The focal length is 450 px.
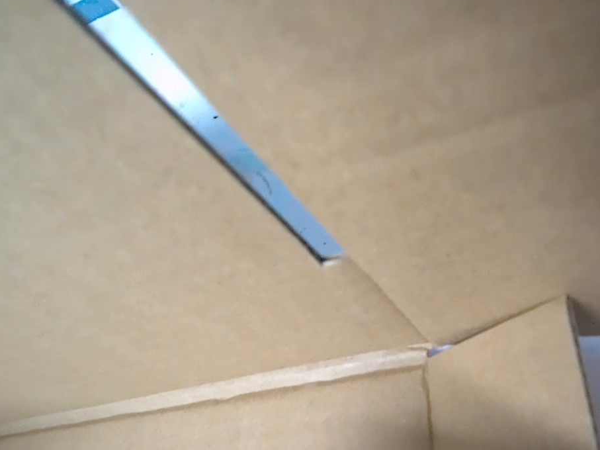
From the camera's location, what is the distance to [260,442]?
5.58 inches

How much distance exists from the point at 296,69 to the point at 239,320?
0.070 m

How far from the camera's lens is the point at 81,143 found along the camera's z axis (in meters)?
0.075

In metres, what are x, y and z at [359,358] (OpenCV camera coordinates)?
(0.018, 0.037, 0.128)

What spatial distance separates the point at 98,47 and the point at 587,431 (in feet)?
0.333

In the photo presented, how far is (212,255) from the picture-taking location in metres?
0.094

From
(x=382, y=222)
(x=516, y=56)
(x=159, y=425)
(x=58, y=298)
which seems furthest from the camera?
(x=159, y=425)

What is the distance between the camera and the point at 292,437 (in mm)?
135

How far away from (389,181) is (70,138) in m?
0.048

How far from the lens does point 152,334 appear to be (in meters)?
0.125

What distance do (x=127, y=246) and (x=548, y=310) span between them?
0.091m

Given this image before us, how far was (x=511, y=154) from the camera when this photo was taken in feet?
0.213

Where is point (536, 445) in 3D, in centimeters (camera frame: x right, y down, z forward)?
(5.3, 4.6, 8.7)

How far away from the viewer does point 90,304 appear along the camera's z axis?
0.114 meters

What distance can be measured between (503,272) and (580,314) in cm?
2.8

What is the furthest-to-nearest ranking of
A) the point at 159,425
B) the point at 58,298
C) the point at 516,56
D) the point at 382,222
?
1. the point at 159,425
2. the point at 58,298
3. the point at 382,222
4. the point at 516,56

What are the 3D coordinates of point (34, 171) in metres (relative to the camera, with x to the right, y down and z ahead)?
(-0.041, -0.007, 0.080)

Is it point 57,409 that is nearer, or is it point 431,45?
point 431,45

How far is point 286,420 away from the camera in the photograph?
0.140 metres

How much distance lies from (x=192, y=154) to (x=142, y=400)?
0.127 meters

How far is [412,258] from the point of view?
88mm

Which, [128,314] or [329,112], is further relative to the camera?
[128,314]

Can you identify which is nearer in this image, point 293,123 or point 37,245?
point 293,123
